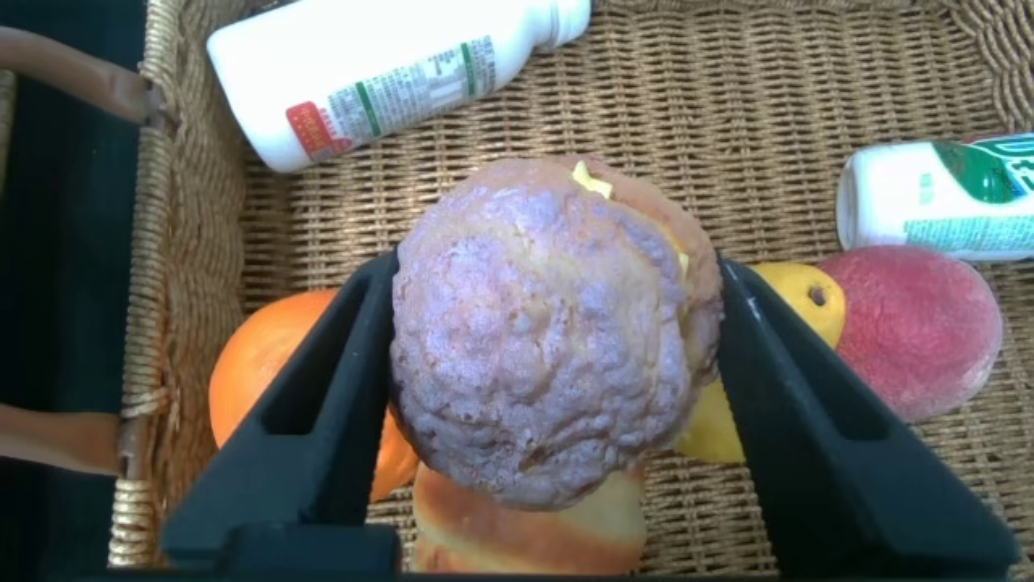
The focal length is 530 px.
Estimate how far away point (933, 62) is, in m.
0.27
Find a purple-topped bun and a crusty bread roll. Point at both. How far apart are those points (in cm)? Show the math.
Purple-topped bun: pixel (558, 312), depth ≈ 8.5 cm
Crusty bread roll: pixel (479, 535), depth ≈ 14.5 cm
Gap in the image plane ≈ 6.6 cm
Depth gap = 14.5 − 8.5 = 6.0 cm
Total distance = √(gap in the image plane² + depth gap²) = √(6.6² + 6.0²) = 8.9 cm
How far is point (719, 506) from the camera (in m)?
0.22
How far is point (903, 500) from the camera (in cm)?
6.7
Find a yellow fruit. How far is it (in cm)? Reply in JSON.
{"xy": [805, 288], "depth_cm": 15.5}
